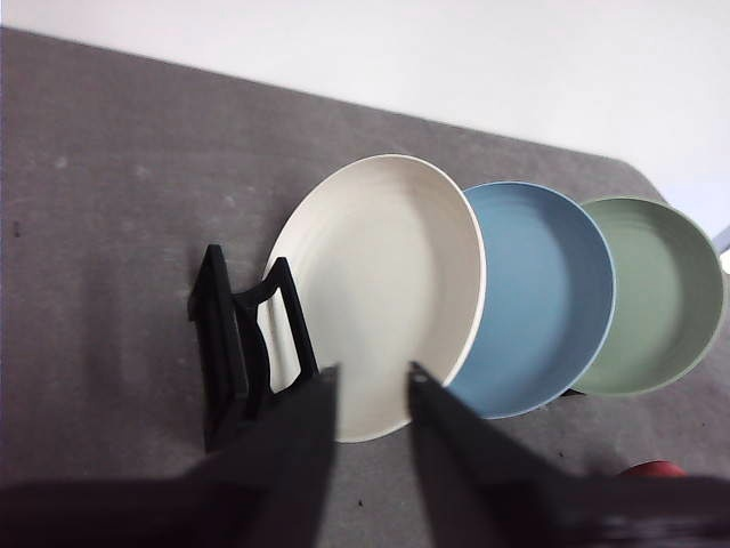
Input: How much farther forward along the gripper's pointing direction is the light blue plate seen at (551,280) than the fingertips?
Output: 27.5 centimeters
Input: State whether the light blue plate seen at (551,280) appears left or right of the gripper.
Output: right
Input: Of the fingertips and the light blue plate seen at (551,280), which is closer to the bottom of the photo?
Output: the fingertips
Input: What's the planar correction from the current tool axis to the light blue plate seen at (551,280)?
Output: right: 14.3 centimeters / down: 7.9 centimeters
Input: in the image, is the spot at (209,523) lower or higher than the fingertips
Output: lower
